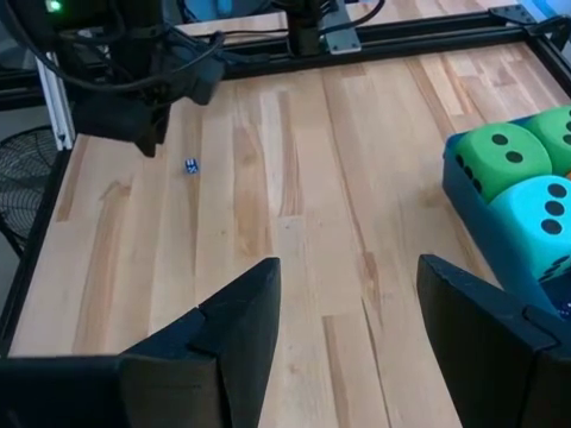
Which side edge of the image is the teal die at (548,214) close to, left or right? right
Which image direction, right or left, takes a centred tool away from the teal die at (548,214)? left
